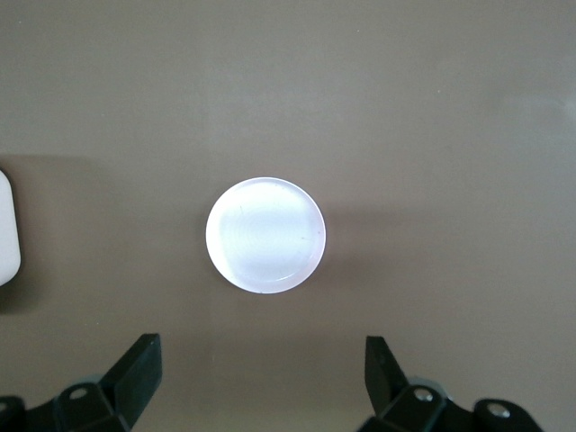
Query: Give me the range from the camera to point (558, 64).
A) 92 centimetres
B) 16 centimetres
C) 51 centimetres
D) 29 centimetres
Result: C) 51 centimetres
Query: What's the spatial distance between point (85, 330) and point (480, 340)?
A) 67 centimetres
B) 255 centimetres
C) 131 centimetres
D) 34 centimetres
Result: A) 67 centimetres
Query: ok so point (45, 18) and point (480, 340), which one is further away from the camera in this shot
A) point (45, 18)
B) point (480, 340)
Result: B) point (480, 340)
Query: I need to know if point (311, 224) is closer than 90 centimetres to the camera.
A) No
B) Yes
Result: B) Yes
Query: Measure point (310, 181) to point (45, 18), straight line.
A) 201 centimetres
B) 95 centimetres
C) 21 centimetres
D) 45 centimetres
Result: D) 45 centimetres
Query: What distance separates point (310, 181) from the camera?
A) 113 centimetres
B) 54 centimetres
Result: B) 54 centimetres
